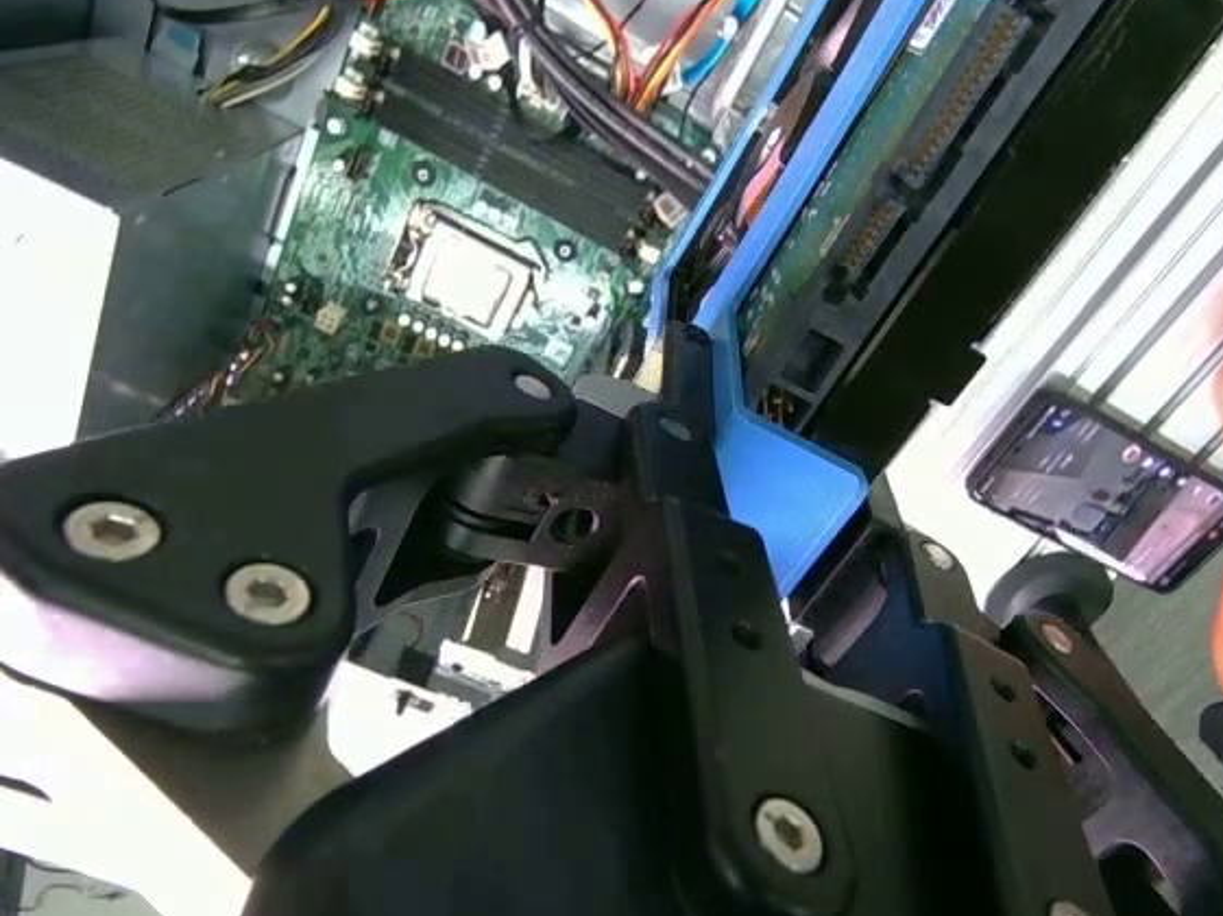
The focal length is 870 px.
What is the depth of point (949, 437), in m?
0.496
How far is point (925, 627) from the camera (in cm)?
10.8
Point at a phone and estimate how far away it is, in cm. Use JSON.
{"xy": [1069, 474], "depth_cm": 49.3}
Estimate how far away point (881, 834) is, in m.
0.077
